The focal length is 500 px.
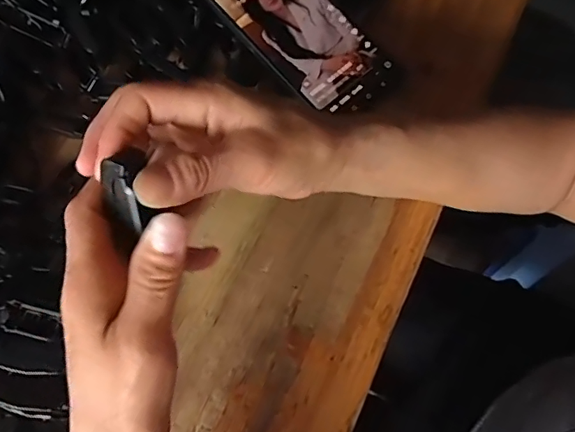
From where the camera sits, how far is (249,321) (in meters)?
0.319

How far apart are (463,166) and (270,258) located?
0.432 feet

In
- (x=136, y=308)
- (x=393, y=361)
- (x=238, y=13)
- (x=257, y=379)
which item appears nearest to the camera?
(x=136, y=308)

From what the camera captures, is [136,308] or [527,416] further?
[527,416]

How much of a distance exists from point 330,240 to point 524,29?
0.431 m

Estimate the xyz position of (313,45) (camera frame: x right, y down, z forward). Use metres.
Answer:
(0.018, -0.130, 0.371)

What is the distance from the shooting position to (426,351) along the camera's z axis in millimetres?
486

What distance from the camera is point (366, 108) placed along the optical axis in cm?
36.8

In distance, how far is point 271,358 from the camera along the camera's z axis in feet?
1.023

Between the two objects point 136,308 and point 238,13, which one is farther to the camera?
point 238,13

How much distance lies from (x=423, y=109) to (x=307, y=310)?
0.571 feet

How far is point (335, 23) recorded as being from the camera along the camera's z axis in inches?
14.92

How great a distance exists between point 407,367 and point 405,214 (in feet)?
0.644

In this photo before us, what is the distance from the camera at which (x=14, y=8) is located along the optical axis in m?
0.352

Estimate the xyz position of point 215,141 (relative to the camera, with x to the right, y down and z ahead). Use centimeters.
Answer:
(-3.7, -3.7, 24.0)

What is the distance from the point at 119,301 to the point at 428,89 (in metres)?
0.289

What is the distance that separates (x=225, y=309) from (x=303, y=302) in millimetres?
50

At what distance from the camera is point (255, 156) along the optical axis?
0.227m

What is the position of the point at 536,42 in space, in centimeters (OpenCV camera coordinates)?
(28.9, -20.8, 61.2)

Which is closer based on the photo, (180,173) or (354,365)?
(180,173)

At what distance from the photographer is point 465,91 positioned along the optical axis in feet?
1.294

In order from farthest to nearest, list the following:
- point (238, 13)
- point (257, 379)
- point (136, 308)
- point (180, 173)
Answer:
point (238, 13)
point (257, 379)
point (180, 173)
point (136, 308)

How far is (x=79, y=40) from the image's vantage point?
0.363 meters
